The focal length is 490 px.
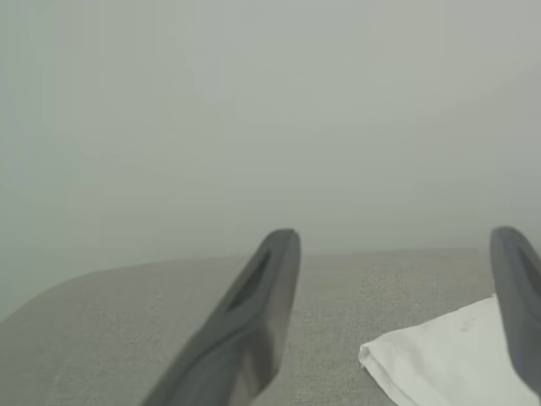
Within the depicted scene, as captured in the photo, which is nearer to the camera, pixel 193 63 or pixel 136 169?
pixel 193 63

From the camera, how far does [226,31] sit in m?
0.597

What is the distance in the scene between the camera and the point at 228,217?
2.298 feet

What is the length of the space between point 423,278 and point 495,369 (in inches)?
5.65

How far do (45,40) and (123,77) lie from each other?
0.097 metres

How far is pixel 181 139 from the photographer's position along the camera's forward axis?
67.0cm

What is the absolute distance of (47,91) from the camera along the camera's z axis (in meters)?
0.690

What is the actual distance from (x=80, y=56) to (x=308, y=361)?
0.491 meters

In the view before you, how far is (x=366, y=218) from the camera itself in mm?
647

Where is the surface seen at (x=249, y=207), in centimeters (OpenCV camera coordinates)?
(-2.6, 0.6, 68.7)

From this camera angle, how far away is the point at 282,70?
0.597 metres

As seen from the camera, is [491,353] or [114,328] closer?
[491,353]

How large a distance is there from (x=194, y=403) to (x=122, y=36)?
2.055 feet

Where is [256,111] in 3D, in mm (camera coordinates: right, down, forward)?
(-16, -112, 627)

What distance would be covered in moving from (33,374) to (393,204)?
0.412 m

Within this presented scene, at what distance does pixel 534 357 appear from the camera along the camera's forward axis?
7.0cm

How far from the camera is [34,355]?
438mm

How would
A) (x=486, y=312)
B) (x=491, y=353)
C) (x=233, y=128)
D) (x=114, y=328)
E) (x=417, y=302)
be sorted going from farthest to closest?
(x=233, y=128) > (x=114, y=328) > (x=417, y=302) > (x=486, y=312) > (x=491, y=353)

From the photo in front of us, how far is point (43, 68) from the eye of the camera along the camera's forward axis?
0.679 metres

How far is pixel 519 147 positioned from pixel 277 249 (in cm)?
54.8

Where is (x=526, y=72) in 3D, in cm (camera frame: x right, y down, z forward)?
(29.2, -15.5, 51.5)

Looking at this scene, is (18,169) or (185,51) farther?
(18,169)

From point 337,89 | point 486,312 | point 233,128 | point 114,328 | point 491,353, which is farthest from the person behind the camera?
point 233,128
